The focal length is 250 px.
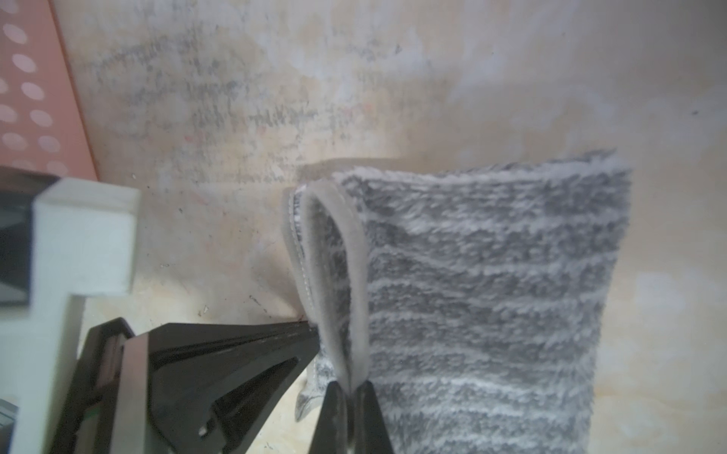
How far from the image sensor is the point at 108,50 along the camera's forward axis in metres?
0.170

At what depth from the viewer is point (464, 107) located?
0.364 ft

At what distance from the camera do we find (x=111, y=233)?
0.074 metres

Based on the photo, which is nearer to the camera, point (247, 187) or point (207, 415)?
point (207, 415)

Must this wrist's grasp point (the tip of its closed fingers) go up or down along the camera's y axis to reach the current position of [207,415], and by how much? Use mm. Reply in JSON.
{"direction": "down", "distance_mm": 18}

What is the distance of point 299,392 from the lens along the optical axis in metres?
0.181

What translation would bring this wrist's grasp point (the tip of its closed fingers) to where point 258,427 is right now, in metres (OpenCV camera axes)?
(-0.053, 0.042, 0.036)

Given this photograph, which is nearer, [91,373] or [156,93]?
[91,373]

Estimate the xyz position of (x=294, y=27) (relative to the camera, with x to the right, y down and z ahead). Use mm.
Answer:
(-32, -97, 127)

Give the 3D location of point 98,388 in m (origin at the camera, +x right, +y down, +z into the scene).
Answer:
(-0.098, 0.053, 0.095)

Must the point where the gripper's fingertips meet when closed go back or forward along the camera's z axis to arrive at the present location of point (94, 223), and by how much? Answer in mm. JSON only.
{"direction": "back", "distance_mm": 23}

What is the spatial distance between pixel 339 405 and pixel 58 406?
0.333 feet

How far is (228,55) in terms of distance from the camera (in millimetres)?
143

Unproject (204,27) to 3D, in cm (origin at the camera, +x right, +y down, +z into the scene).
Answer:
(-8.8, -11.0, 14.4)

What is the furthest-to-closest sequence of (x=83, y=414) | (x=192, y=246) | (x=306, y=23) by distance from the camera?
(x=192, y=246), (x=306, y=23), (x=83, y=414)

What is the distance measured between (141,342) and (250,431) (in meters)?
0.065

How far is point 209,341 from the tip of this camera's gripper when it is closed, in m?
0.071

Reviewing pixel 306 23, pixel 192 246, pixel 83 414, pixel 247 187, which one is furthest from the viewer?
pixel 192 246

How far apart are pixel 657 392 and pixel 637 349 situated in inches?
0.87

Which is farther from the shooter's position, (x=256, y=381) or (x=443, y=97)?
(x=256, y=381)

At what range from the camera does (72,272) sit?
7.2cm

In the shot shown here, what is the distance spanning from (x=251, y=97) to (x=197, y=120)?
4.5cm

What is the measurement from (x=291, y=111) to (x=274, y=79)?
0.71 inches

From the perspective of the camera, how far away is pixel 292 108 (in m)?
0.137

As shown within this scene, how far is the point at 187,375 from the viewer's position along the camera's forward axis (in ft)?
0.323

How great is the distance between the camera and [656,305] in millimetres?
106
